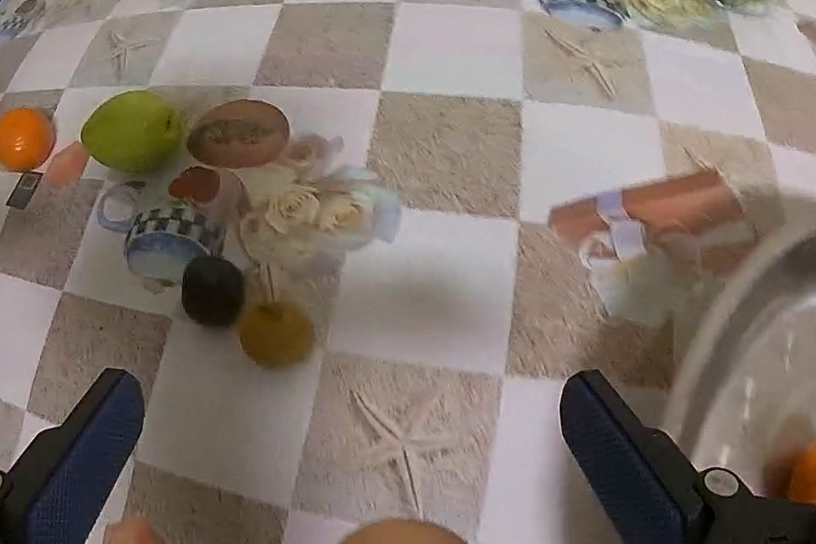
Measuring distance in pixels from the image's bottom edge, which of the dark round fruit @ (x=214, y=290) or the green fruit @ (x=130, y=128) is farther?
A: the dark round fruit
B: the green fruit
B
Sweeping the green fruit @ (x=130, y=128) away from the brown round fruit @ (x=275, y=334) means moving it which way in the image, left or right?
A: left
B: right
A
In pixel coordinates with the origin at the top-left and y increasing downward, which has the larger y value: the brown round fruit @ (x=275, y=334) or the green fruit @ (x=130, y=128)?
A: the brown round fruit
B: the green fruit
A
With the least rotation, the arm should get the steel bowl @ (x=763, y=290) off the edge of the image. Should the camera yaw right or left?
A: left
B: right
A
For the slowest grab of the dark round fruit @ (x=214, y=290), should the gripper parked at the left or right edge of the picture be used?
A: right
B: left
A
